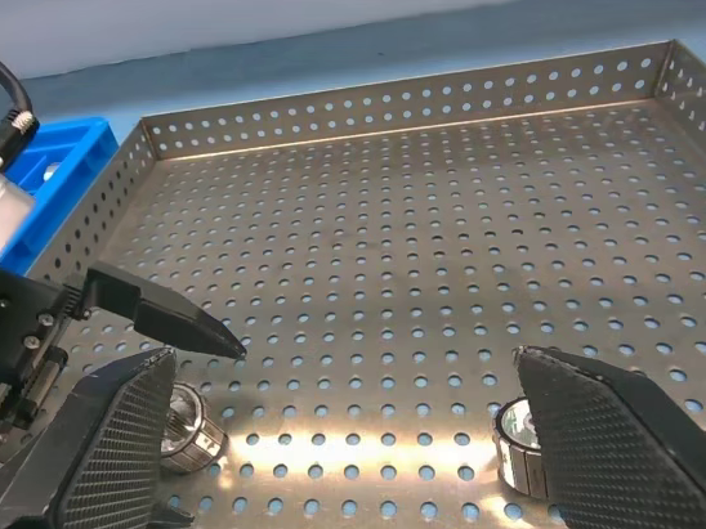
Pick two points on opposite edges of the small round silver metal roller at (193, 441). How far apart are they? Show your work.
Real size ~ 3.4 cm
Edge pixels: (187, 472), (203, 396)
Size in pixels = sqrt((203 - 187)**2 + (472 - 396)**2) = 78 px
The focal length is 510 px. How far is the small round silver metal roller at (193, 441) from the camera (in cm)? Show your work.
Distance = focal length * real size / size in pixels = 510 * 3.4 / 78 = 22.2 cm
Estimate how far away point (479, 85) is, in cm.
38.1
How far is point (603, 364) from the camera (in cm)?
8.4
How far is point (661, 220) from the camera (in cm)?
28.8
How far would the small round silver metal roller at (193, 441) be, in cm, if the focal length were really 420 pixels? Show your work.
Distance = focal length * real size / size in pixels = 420 * 3.4 / 78 = 18.3 cm
